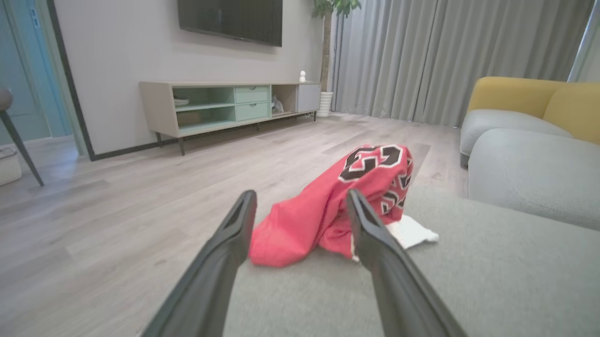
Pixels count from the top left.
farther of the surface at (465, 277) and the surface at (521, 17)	The surface at (521, 17)
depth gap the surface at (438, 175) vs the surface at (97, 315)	93.6 cm
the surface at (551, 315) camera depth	20.5 cm
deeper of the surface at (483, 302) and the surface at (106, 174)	The surface at (106, 174)
